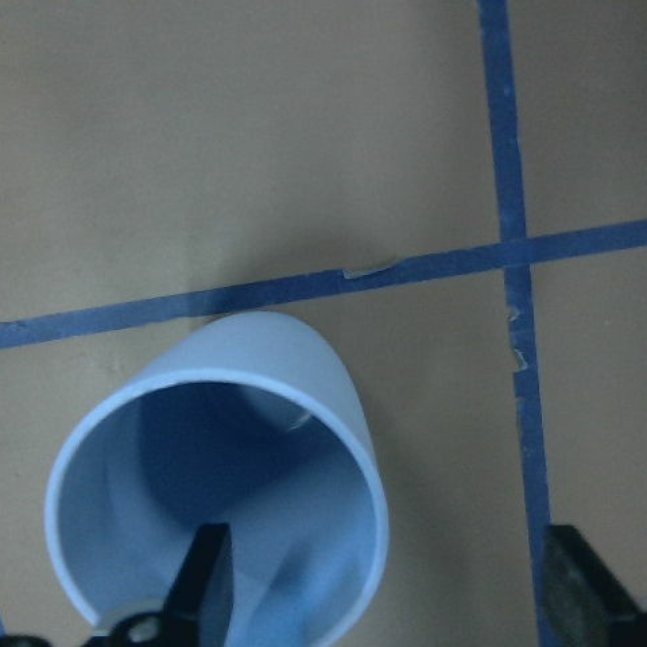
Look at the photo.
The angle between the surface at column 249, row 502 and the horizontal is 80 degrees.
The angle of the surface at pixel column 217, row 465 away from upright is 10 degrees.
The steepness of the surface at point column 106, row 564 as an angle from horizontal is 85 degrees.
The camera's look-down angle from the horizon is 75 degrees.
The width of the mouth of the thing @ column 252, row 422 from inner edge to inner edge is 2.9 inches.
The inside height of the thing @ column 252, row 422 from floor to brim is 4.1 inches.
